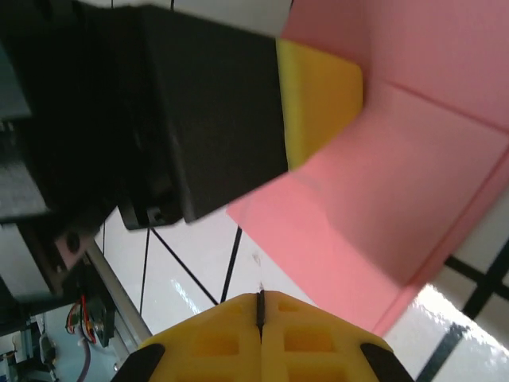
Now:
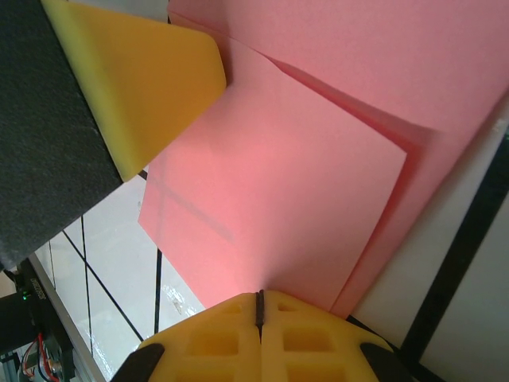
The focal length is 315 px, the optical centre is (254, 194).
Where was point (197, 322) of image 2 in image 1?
on the gripper
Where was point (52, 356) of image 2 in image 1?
[91, 317]
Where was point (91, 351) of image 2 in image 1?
[139, 310]
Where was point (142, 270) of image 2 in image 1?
[221, 230]
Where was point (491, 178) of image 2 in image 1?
out of view
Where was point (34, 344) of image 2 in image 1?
[77, 304]
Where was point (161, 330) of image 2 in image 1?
[233, 284]
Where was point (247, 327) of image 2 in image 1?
on the gripper
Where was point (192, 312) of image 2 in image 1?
[274, 264]
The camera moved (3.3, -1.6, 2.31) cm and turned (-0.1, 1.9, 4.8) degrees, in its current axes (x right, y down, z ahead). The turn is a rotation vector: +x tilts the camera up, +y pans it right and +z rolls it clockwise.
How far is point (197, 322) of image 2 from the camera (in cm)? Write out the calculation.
In image 1: it moves with the camera, so can't triangulate
Estimated depth ≈ 7.2 cm
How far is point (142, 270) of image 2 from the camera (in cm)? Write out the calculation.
In image 1: (221, 230)
Lens distortion: small
Without the rotation = (221, 230) rotated by (0.1, -1.9, -4.8) degrees = (214, 233)
Shift in x = 214 - 142 = 72 px
Pixels from centre = 214 - 254 = -40 px
Depth = (focal length · move right - pixels from centre · move ahead) / shift = (315 · 3.3 - (-40) · 2.31) / 72 = (1039.5 - (-92.4)) / 72 = 1131.9 / 72 = 15.7 cm
